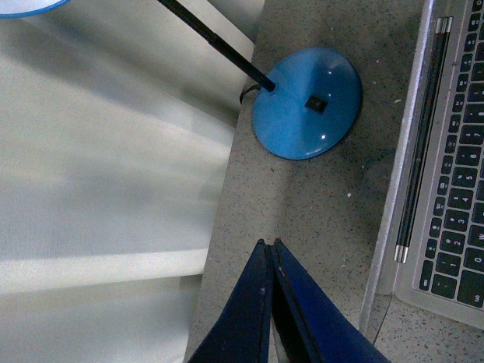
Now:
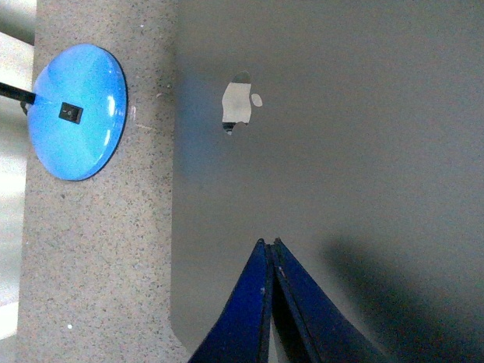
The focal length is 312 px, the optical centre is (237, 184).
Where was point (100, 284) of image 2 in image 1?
[305, 249]
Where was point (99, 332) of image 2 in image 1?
hidden
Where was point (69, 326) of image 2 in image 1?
hidden
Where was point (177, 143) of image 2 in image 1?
[420, 145]
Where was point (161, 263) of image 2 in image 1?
hidden
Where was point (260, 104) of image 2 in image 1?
out of view
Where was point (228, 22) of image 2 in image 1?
out of view
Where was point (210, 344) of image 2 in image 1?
on the gripper
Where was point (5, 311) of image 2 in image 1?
[201, 254]
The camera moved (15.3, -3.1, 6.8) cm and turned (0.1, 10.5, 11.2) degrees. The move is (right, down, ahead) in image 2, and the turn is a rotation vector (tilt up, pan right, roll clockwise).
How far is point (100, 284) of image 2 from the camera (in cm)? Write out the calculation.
In image 1: (305, 249)
Lens distortion: small
Corrected for the turn = (305, 249) rotated by (-0.1, -10.5, -11.2) degrees = (258, 239)
Disparity in x = 258 - 100 = 158 px
Pixels from centre = 258 - 237 = 21 px
Depth = (focal length * move right - pixels from centre * move ahead) / disparity = (312 * 15.3 - 21 * 6.8) / 158 = (4773.6 - 142.8) / 158 = 4630.8 / 158 = 29.3 cm
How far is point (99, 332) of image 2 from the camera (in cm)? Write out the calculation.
In image 1: hidden, so can't triangulate
Depth: about 28.8 cm
